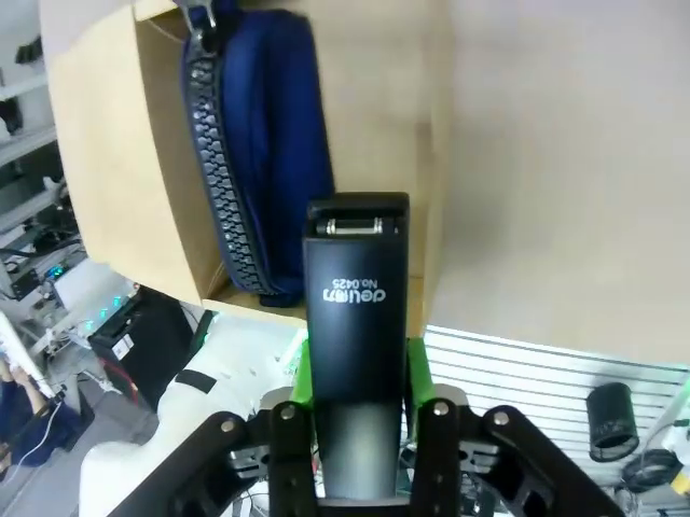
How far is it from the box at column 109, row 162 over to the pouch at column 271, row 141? roughly 0.157 m
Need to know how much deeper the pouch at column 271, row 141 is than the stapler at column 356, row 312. roughly 0.138 m
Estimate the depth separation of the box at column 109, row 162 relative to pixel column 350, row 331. roughly 0.173 m
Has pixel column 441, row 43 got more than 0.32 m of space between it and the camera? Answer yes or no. no
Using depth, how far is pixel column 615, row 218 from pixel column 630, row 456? roughly 0.618 m
